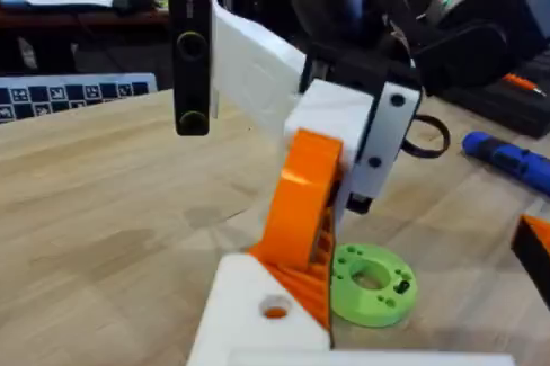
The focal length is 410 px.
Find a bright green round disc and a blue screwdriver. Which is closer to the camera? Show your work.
Bright green round disc: pixel (373, 286), depth ≈ 38.1 cm
Blue screwdriver: pixel (547, 175), depth ≈ 56.4 cm
Comparison: 38.1 < 56.4
Closer to the camera: bright green round disc
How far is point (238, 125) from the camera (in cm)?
59.9
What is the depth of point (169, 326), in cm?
31.8
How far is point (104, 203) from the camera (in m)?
0.419
